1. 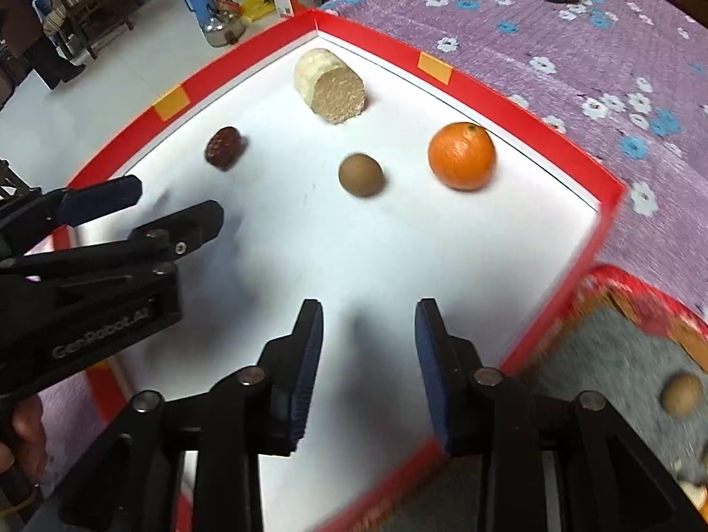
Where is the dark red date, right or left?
Left
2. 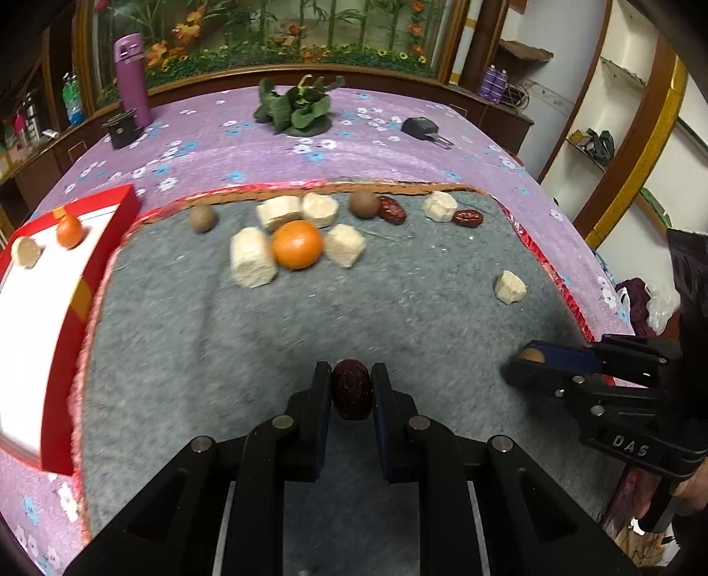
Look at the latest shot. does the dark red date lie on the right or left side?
Right
